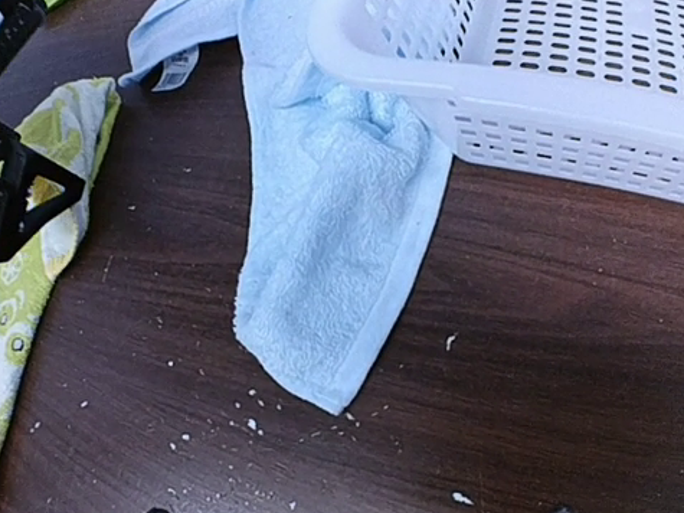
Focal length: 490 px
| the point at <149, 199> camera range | 304 mm |
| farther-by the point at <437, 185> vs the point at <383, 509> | 43 mm |
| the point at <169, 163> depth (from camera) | 310 mm |
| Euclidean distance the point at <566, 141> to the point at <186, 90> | 273 mm |
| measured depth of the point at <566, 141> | 169 mm |
